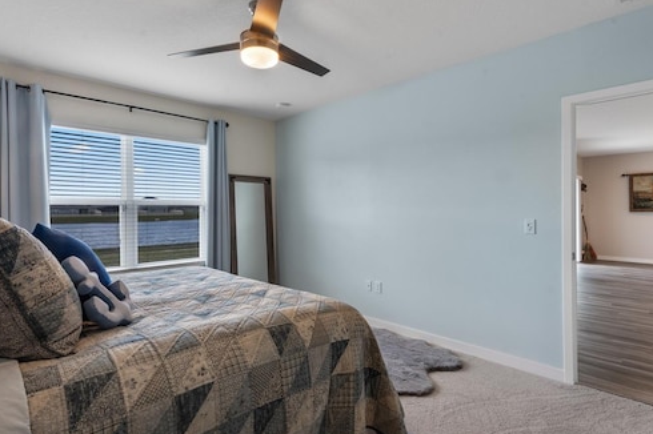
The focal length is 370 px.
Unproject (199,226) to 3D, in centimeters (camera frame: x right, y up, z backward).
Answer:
(-154, -11, -442)

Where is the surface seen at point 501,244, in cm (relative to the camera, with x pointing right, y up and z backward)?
(143, -22, -300)

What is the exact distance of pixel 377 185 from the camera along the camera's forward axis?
3875 mm

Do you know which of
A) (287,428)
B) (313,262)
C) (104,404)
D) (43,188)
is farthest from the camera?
(313,262)

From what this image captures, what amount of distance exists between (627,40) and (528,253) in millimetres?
1573

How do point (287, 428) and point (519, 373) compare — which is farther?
point (519, 373)

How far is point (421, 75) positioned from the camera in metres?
3.42

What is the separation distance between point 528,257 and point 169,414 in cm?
267

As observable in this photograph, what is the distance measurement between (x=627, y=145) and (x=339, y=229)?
6.56 metres

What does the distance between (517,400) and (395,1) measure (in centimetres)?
266

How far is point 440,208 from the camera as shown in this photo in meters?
3.38

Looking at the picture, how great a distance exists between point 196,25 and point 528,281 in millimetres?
3071

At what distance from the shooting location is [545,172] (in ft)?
9.00

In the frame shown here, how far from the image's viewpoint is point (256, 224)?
16.1 ft

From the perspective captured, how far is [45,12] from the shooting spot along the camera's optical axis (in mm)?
2258

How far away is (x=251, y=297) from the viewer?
1.98 m

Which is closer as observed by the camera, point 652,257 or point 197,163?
point 197,163

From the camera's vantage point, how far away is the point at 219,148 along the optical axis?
4342mm

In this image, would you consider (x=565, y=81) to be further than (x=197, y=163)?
No

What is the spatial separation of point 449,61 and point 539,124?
0.92m

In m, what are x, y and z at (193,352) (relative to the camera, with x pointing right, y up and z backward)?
(-0.47, -0.48, -1.32)

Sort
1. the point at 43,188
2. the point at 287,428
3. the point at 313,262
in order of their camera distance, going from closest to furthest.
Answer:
the point at 287,428 < the point at 43,188 < the point at 313,262

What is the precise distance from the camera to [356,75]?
3.42m
